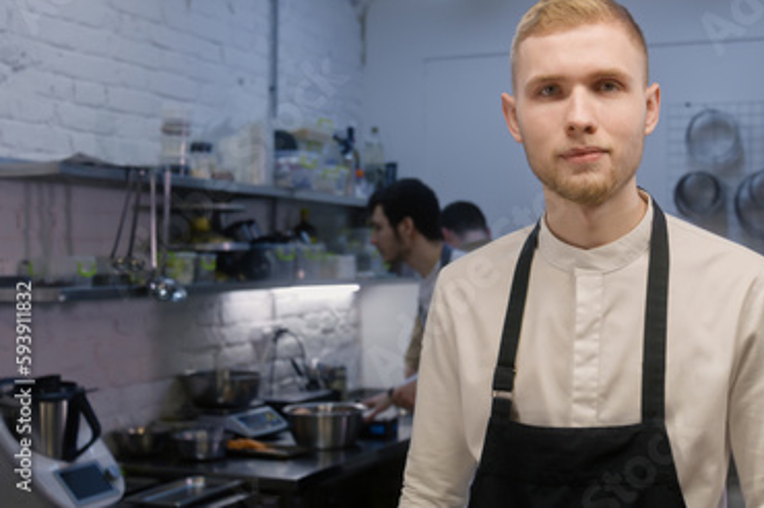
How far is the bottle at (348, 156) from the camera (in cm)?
472.3
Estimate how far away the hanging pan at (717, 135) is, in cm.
496.1
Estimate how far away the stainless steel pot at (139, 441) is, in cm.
339.8
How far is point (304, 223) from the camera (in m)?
4.430
